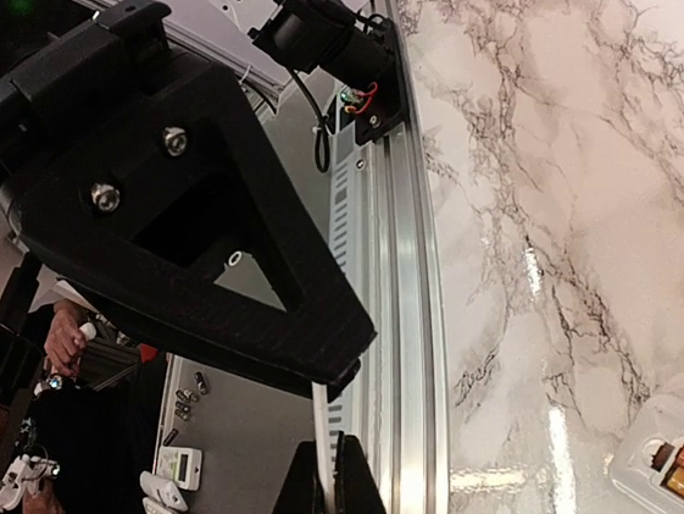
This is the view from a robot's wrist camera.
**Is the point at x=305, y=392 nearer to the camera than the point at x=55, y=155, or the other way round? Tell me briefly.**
The nearer one is the point at x=55, y=155.

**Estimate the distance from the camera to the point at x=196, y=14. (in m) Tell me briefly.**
Depth: 0.578 meters.

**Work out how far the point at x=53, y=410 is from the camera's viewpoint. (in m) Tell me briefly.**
0.775 meters from the camera.

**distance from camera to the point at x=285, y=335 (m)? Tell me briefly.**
Roughly 0.082 meters.

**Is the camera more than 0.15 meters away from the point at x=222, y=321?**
No

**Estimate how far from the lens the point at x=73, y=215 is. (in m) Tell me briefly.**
Maybe 0.076 meters.

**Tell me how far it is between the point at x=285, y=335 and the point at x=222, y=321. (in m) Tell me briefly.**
Roughly 0.013 meters in a straight line.

